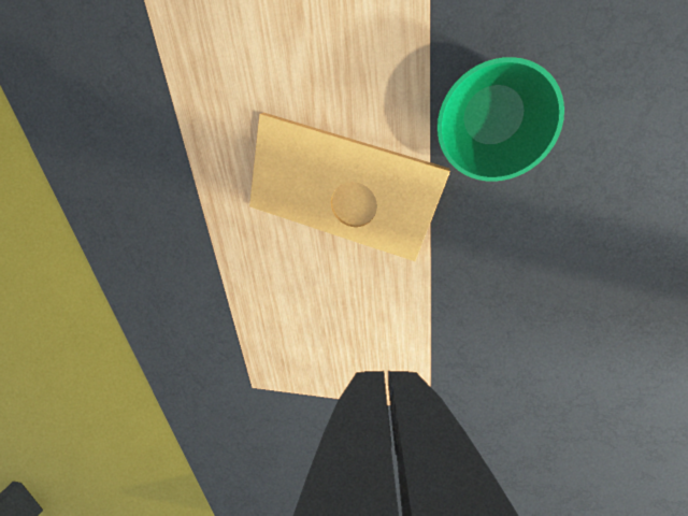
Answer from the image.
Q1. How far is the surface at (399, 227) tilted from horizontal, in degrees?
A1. 0

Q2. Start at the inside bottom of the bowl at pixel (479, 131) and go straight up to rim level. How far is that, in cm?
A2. 4.2

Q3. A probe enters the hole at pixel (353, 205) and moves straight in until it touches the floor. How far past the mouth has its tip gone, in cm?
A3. 0.5

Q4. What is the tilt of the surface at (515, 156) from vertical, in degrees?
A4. 23

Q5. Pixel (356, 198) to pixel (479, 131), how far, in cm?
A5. 12.3

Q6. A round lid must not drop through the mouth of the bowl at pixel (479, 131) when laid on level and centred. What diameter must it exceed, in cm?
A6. 7.8

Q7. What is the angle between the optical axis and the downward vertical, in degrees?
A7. 31

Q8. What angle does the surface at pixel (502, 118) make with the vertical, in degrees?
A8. 90

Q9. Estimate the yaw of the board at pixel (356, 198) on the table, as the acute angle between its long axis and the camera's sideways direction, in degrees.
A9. 13

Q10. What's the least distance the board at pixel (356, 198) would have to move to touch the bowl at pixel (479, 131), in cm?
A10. 1.9

